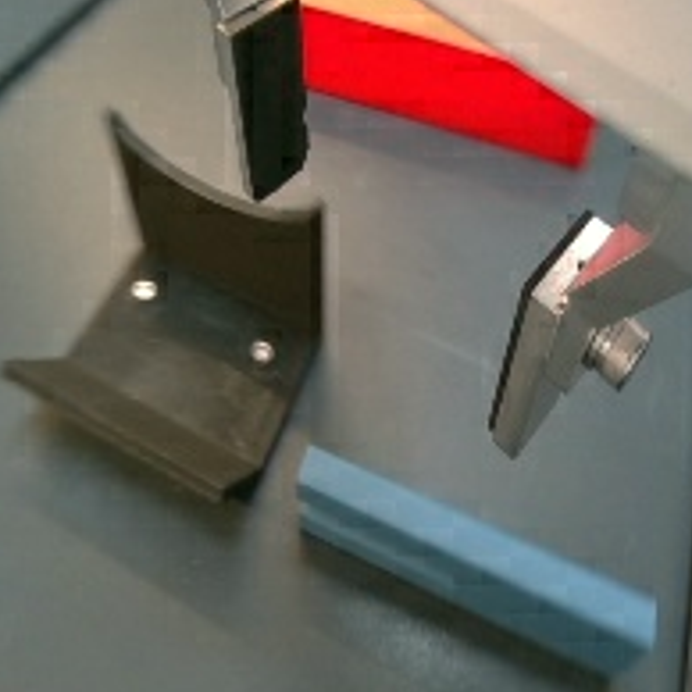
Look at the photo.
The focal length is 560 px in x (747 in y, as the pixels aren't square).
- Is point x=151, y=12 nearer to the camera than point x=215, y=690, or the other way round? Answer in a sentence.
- It's point x=215, y=690.
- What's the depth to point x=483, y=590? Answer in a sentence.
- Its depth is about 23.2 cm.
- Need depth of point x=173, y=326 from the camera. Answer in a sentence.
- It's 31.1 cm away.
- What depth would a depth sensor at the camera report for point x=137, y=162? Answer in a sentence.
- The camera is 29.4 cm from point x=137, y=162.
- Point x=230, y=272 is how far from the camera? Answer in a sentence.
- Point x=230, y=272 sits about 31.3 cm away.
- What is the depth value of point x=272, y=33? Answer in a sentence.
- Point x=272, y=33 sits about 15.4 cm away.
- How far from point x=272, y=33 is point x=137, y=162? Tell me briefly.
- Close to 16.5 cm.
